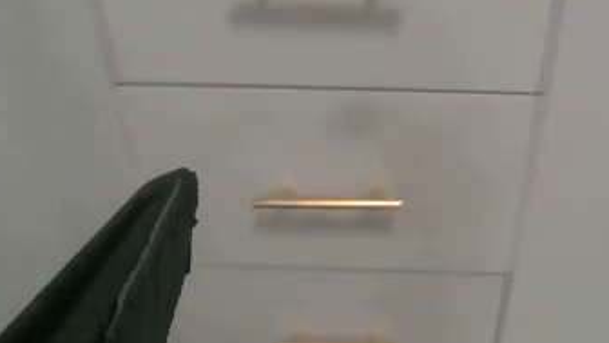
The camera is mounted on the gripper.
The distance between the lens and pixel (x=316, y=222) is 66.6 centimetres.
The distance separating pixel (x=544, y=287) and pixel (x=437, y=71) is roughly 31.3 centimetres.
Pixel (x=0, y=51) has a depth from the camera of 60.1 centimetres.
